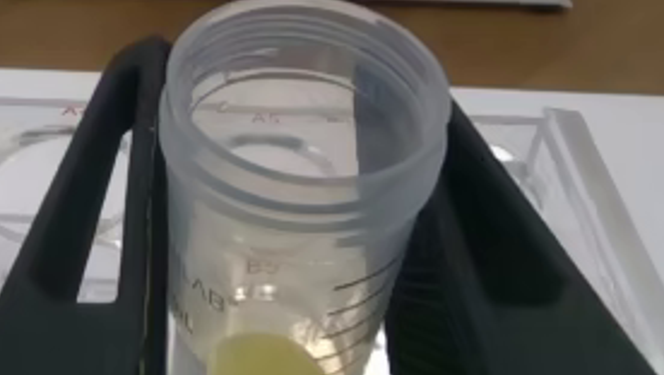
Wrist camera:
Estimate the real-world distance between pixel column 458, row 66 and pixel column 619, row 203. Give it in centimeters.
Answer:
138.2
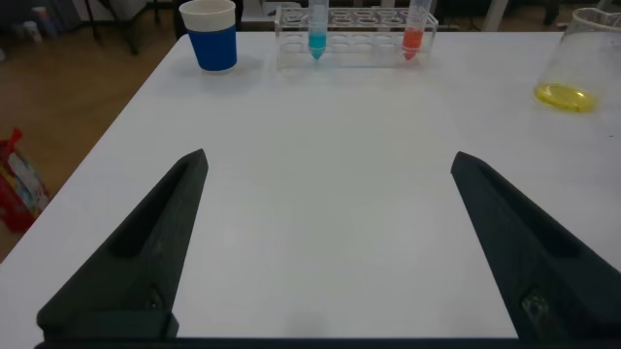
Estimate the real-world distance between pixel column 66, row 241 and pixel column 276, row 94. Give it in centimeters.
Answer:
29.4
